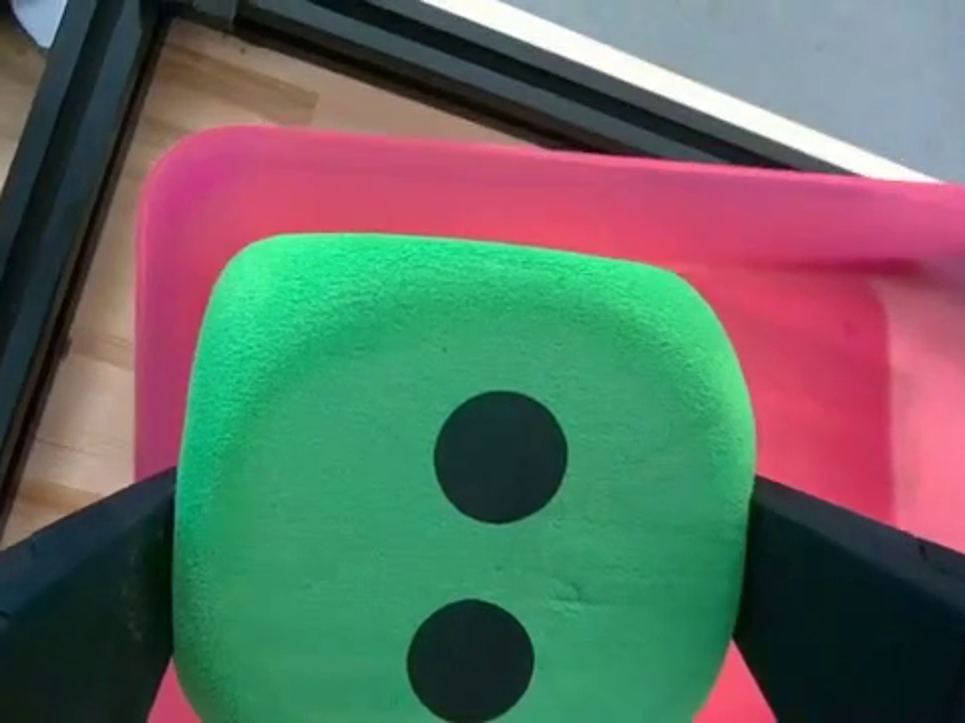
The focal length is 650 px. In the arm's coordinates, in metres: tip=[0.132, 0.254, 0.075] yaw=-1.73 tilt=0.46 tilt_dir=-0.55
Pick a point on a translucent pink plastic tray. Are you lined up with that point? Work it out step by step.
Translucent pink plastic tray: at (861, 274)
Going straight down, the gripper lands at: (451, 481)
Offset right in the picture: about 0.172 m
Offset up in the picture: about 0.059 m
Picture right, in the arm's axes = (cos(yaw), sin(yaw)) = (cos(-1.73), sin(-1.73)) = (-0.159, -0.987)
Picture up, in the arm's axes = (-sin(yaw), cos(yaw)) = (0.987, -0.159)
Move = offset right * picture right + offset up * picture up = 0.172 * (-0.159, -0.987) + 0.059 * (0.987, -0.159) = (0.031, -0.179) m
New position = tip + move = (0.132, 0.254) + (0.031, -0.179) = (0.163, 0.075) m
Distance to move = sqrt(0.031^2 + (-0.179)^2) = 0.182 m
Lined up (within 0.02 m)? 0.182 >= 0.02, so no
